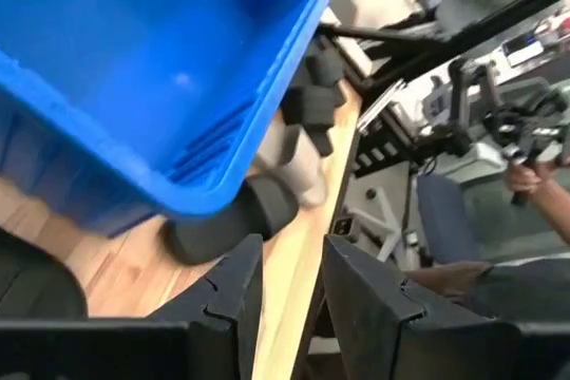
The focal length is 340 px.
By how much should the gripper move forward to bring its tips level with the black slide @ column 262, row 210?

~0.344 metres.

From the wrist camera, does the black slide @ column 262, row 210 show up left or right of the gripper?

Left.

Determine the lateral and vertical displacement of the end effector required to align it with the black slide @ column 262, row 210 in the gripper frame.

Left 0.020 metres / down 0.131 metres.

